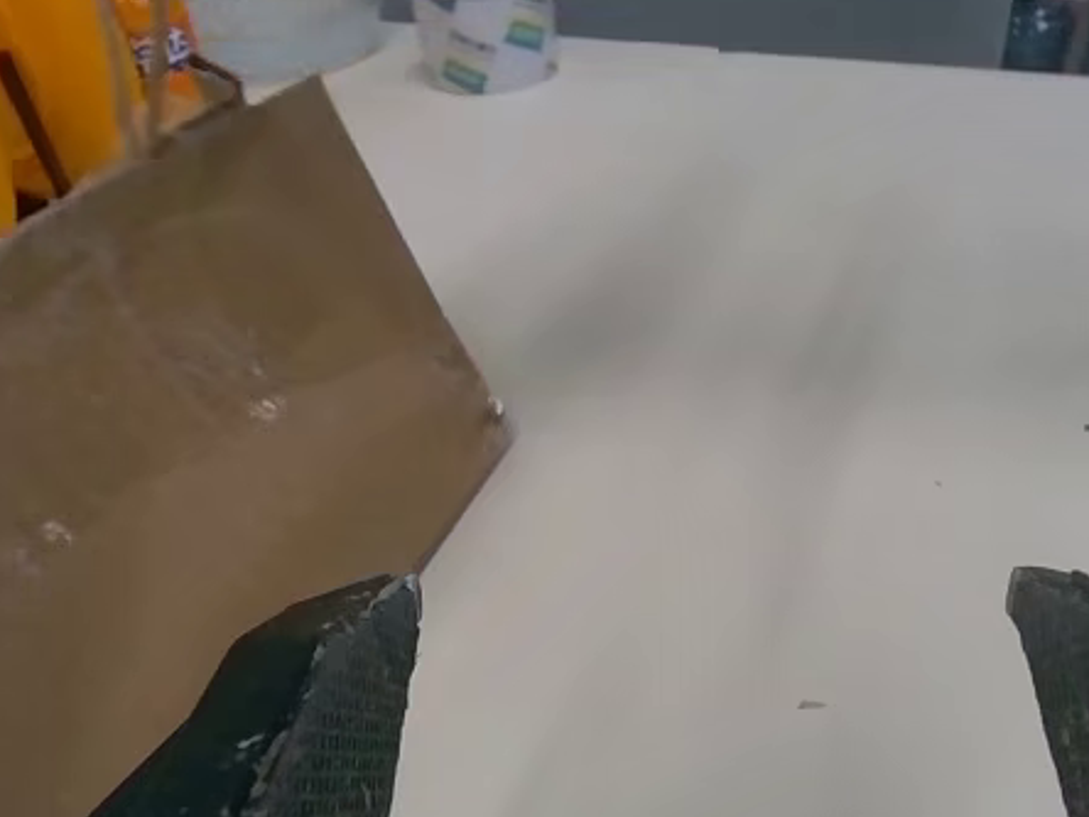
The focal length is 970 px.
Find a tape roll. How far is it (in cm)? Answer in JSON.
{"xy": [484, 20], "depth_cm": 58.9}
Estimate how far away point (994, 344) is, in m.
0.365
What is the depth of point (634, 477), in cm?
31.7
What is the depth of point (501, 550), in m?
0.295
